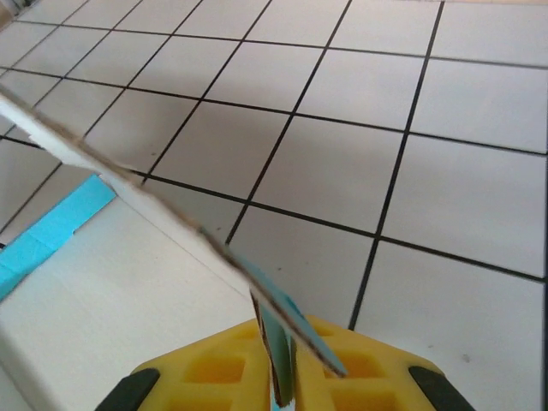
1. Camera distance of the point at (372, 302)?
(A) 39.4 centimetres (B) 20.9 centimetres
B
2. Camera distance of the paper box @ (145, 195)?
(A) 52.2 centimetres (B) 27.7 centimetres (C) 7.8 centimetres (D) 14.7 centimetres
B
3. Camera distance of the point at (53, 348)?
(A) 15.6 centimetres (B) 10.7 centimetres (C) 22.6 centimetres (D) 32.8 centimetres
C
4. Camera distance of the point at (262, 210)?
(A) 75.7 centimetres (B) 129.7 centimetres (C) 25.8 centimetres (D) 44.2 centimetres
C
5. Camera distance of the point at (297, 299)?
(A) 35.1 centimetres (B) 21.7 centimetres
B
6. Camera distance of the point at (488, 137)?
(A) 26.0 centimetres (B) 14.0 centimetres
A
